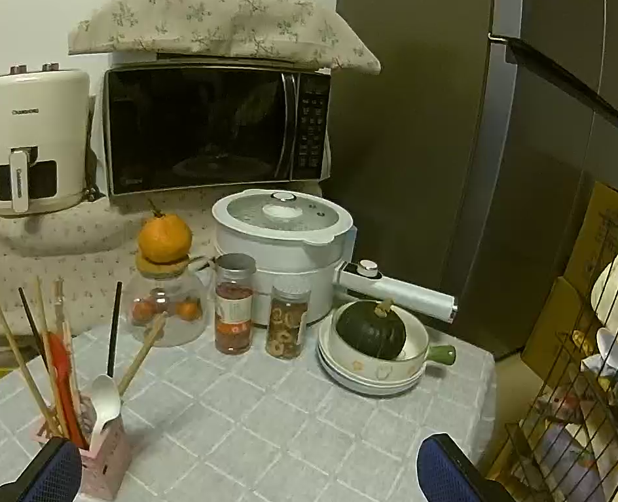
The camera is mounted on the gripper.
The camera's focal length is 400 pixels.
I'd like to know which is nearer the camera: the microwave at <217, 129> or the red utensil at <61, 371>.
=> the red utensil
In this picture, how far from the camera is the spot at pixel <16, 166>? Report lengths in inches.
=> 21.8 inches
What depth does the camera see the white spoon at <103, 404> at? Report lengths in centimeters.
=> 30.7 centimeters
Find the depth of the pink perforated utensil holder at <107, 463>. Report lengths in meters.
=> 0.318 meters
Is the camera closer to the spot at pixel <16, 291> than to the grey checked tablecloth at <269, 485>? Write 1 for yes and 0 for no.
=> 0
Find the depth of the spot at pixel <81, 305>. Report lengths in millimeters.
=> 725 millimeters
